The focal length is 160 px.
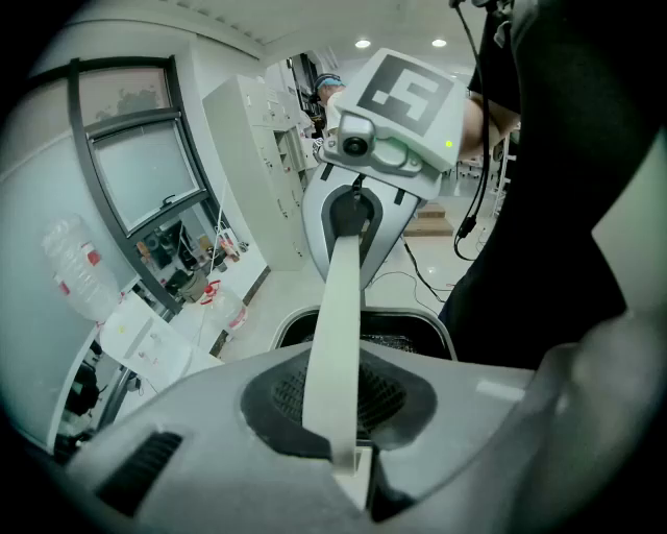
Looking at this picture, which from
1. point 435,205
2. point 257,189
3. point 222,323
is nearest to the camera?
point 222,323

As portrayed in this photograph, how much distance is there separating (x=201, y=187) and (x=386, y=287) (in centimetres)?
196.6

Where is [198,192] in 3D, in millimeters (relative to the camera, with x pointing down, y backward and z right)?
(-681, -1118, -1261)

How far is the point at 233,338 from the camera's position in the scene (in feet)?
3.770

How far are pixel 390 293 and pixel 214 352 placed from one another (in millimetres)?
1544

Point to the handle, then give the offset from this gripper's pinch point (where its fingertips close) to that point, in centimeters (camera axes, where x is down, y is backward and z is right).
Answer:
[340,343], offset (-1.3, 3.3, -0.5)

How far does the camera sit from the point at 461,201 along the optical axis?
2.381 meters

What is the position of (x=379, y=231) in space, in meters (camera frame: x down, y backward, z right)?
(-0.027, -0.121, 0.036)

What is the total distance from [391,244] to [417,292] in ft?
4.320

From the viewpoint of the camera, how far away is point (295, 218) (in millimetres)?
1549

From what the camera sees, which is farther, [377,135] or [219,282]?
[219,282]

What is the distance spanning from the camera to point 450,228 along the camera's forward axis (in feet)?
5.557

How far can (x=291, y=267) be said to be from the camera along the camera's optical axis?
1.702 m

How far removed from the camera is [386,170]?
109 millimetres

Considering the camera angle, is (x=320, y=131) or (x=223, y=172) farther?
(x=320, y=131)

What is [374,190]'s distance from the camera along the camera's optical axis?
117 mm

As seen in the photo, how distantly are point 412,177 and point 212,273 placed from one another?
170.9 cm

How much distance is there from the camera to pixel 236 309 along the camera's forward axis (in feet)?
3.342
